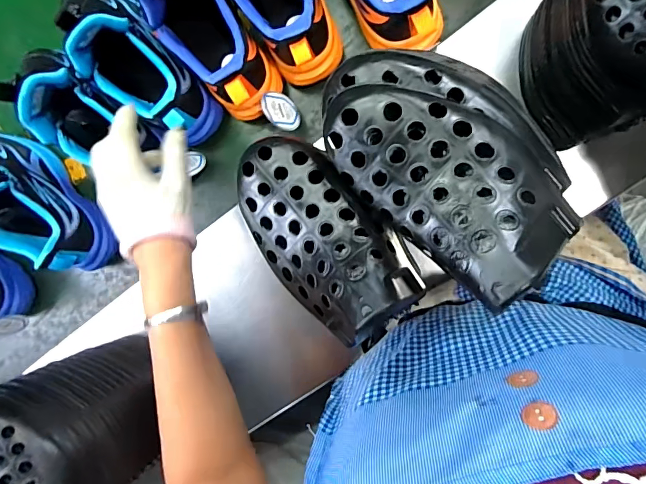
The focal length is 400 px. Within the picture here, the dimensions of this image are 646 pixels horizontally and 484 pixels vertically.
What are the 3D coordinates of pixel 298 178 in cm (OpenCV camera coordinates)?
(-1.5, -3.9, 24.4)

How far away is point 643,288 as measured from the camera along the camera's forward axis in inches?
15.43

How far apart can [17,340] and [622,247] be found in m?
0.79

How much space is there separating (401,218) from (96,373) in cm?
36.8

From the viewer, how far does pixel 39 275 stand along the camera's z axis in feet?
1.85

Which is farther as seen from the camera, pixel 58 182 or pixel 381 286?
pixel 58 182

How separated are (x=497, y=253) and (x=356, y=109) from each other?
104 millimetres

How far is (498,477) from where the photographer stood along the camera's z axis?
0.618 ft

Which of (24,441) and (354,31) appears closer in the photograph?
(24,441)

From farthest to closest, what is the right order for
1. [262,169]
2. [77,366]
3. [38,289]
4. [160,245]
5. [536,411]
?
[38,289]
[77,366]
[160,245]
[262,169]
[536,411]

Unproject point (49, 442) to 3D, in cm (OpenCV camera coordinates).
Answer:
(-23.6, 17.3, 34.3)

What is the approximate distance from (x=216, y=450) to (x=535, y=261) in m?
0.31

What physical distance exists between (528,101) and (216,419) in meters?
0.43

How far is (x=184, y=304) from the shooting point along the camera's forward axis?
346 mm

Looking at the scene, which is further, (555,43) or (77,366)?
(77,366)

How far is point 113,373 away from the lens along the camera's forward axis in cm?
42.0

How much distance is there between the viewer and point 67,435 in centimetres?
35.3

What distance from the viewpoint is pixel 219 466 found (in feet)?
1.16

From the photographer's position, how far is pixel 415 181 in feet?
0.69

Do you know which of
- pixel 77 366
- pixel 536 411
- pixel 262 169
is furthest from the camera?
pixel 77 366

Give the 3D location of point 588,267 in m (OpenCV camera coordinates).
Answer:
(0.268, 0.025, 0.396)

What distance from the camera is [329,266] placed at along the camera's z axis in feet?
0.76

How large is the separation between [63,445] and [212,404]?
130 mm
